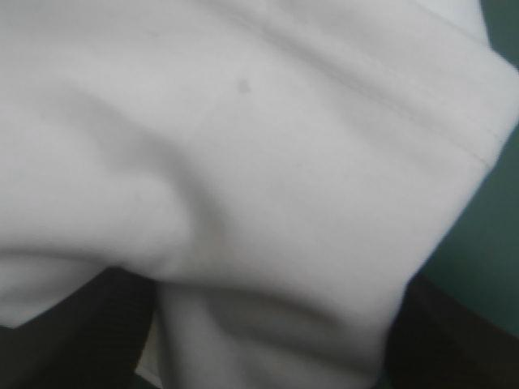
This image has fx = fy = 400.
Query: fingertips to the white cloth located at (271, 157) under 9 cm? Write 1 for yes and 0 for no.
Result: 1
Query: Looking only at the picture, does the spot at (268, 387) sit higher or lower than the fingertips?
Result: lower
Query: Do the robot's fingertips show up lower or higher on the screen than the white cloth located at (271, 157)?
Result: lower
